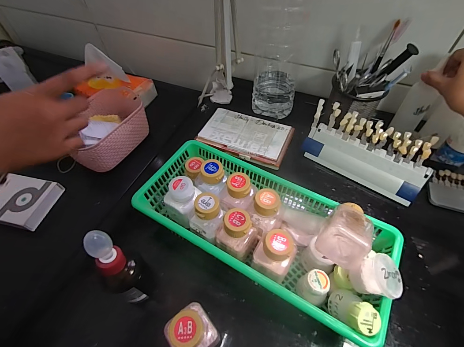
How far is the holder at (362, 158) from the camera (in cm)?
37.5
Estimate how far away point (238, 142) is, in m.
0.425
